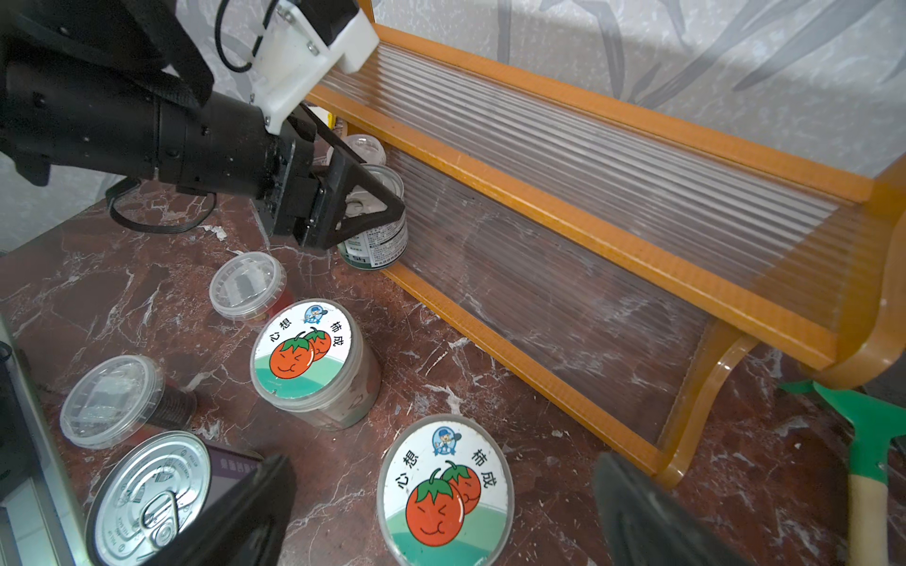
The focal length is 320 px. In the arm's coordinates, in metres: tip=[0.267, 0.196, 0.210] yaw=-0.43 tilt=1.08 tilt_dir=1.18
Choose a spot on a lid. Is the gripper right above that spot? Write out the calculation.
Lid: pixel (445, 482)
Going straight down, the gripper lands at: (458, 496)
Error right in the picture ≈ -0.008 m
Error up in the picture ≈ 0.006 m
Picture right, in the arm's axes = (cos(yaw), sin(yaw)) = (cos(-0.43), sin(-0.43)) = (0.909, -0.417)
Picture up, in the arm's axes = (-sin(yaw), cos(yaw)) = (0.417, 0.909)
Move = error right × picture right + error up × picture up = -0.008 × (0.909, -0.417) + 0.006 × (0.417, 0.909) = (-0.005, 0.009) m
Target = tip + move = (0.267, 0.196) + (-0.005, 0.009) = (0.262, 0.205) m
Length of the move = √((-0.005)² + 0.009²) = 0.010 m
Lined up (within 0.02 m)? 0.010 < 0.02, so yes
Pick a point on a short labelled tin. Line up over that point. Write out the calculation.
Short labelled tin: pixel (375, 248)
Going straight down, the gripper lands at: (458, 496)
Error right in the picture ≈ -0.076 m
Error up in the picture ≈ 0.187 m
Picture right, in the arm's axes = (cos(yaw), sin(yaw)) = (cos(-0.43), sin(-0.43)) = (0.909, -0.417)
Picture up, in the arm's axes = (-sin(yaw), cos(yaw)) = (0.417, 0.909)
Move = error right × picture right + error up × picture up = -0.076 × (0.909, -0.417) + 0.187 × (0.417, 0.909) = (0.009, 0.202) m
Target = tip + move = (0.267, 0.196) + (0.009, 0.202) = (0.276, 0.398) m
Length of the move = √(0.009² + 0.202²) = 0.202 m
Lined up already (within 0.02 m)? 0.202 ≥ 0.02, so no
